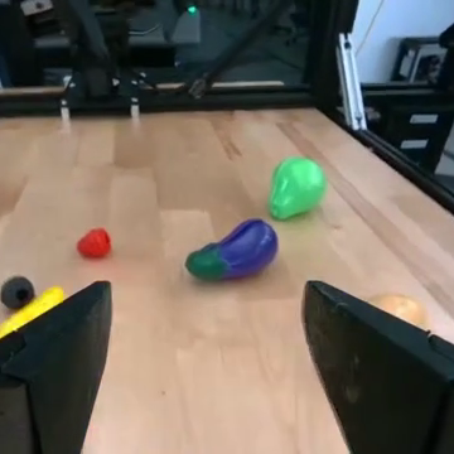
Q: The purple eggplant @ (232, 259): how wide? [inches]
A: About 1.2in across.
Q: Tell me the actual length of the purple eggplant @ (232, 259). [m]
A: 0.067m or so.
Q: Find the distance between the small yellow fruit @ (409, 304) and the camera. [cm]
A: About 22.6cm.
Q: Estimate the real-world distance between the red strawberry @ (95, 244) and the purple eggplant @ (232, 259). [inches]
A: My estimate is 4.2in.
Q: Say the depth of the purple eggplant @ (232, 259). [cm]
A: The camera is 28.9cm from the purple eggplant @ (232, 259).
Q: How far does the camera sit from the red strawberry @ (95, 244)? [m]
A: Close to 0.320m.
